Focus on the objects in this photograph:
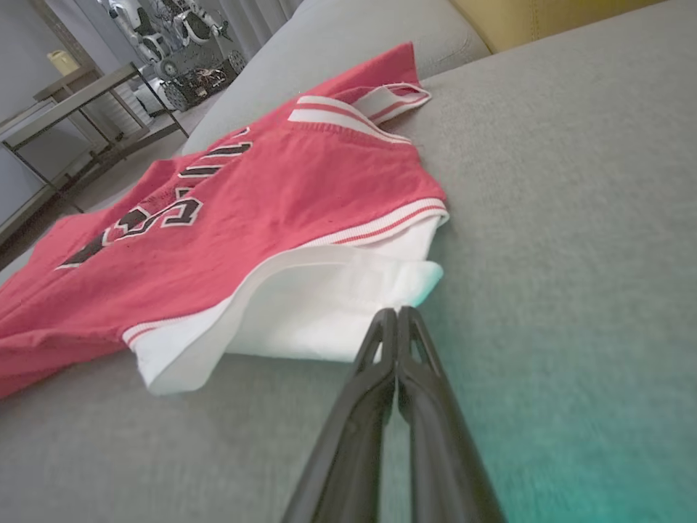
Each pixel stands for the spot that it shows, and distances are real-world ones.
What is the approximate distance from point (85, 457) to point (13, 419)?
0.292 feet

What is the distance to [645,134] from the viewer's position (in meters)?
0.16

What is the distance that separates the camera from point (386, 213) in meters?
0.17

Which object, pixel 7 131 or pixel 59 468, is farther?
pixel 7 131

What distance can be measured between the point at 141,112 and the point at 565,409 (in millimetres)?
3837

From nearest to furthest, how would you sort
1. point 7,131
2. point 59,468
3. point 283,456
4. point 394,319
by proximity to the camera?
1. point 394,319
2. point 283,456
3. point 59,468
4. point 7,131

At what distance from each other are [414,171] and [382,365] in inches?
5.22

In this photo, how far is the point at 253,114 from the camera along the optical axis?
24.19 inches

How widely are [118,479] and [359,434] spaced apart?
150 mm

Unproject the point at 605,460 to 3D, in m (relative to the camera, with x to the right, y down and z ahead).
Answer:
(0.071, 0.055, 0.086)

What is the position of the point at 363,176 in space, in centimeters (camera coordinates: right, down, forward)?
(0.8, -4.4, 19.2)

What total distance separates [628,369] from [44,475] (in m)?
0.26

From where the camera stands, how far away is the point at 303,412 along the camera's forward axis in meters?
0.14

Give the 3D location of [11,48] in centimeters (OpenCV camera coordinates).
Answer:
(-234.1, -148.2, 274.1)

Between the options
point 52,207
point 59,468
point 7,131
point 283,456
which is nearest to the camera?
point 283,456

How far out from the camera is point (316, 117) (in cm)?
21.6

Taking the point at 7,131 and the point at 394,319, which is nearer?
the point at 394,319

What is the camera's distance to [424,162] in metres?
0.21

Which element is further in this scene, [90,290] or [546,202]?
[90,290]

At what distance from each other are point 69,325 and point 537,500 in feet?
0.80

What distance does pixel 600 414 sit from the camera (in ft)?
0.30

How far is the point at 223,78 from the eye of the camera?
3123 mm

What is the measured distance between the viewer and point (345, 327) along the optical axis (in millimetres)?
128
